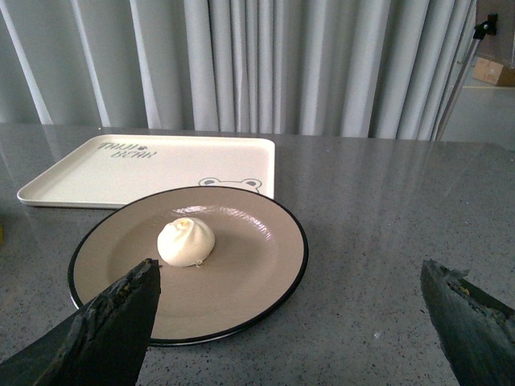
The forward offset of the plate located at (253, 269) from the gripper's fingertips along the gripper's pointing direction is 16 cm.
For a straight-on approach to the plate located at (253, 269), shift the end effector 1 cm left and 15 cm down.
